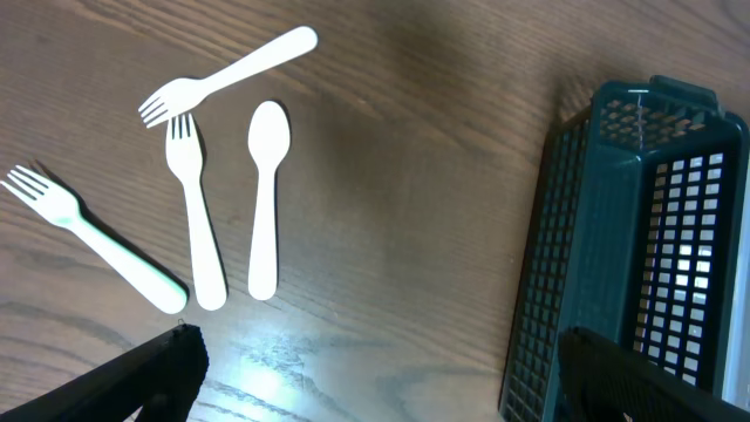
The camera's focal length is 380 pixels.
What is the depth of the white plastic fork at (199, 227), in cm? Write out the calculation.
Actual size: about 16.1 cm
Edge pixels: (176, 117), (217, 309)
Apparent size = sqrt((217 - 176)^2 + (309 - 117)^2) = 196 px
Depth = focal length * actual size / apparent size = 380 * 16.1 / 196 = 31.2 cm
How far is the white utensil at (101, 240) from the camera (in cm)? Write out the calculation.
Actual size: about 17.1 cm
Edge pixels: (12, 170), (184, 305)
Apparent size = sqrt((184 - 12)^2 + (305 - 170)^2) = 219 px
Depth = focal length * actual size / apparent size = 380 * 17.1 / 219 = 29.7 cm
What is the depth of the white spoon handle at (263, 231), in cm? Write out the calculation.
Actual size: about 10.7 cm
Edge pixels: (263, 170), (263, 299)
Apparent size = 299 - 170 = 129 px
Depth = focal length * actual size / apparent size = 380 * 10.7 / 129 = 31.5 cm
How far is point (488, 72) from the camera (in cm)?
35.2
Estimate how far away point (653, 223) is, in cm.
34.2
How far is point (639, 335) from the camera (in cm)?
32.9
